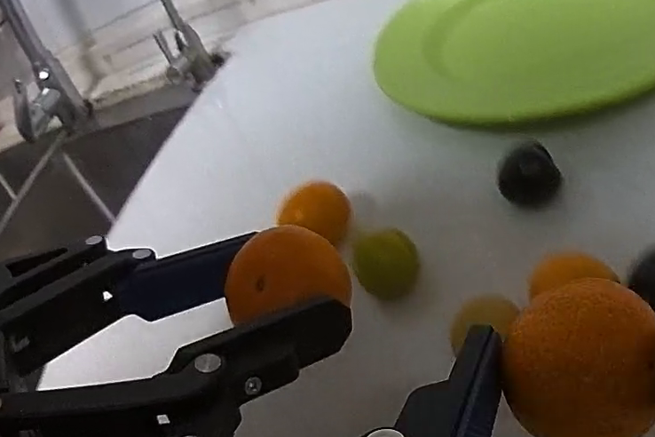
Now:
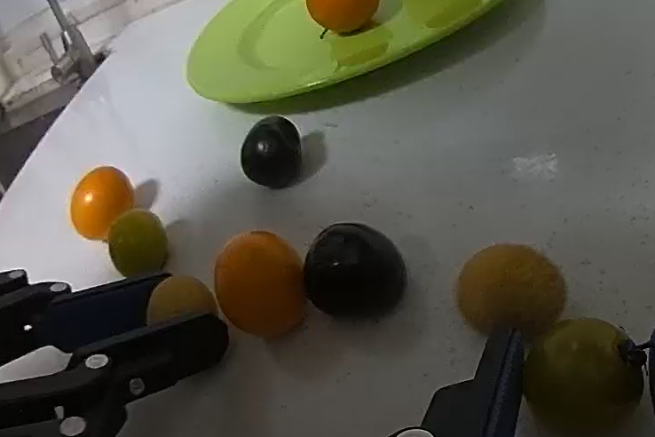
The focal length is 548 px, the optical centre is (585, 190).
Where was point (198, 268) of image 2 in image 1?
[461, 282]
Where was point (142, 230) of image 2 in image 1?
[395, 248]
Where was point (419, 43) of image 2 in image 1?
[650, 79]
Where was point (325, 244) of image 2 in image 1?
[650, 261]
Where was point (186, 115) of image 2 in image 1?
[377, 128]
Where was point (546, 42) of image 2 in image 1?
out of view
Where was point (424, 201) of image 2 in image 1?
out of view
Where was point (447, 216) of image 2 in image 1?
out of view
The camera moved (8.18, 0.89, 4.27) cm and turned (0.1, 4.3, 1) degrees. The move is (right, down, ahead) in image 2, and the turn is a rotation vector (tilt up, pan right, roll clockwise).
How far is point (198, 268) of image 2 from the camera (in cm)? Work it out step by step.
Match in image 1: (461, 282)
Lens distortion: too large to triangulate
Depth by eye ≈ 16.9 cm
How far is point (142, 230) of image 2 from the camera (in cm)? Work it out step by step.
Match in image 1: (395, 248)
Lens distortion: too large to triangulate
Depth by eye ≈ 16.0 cm
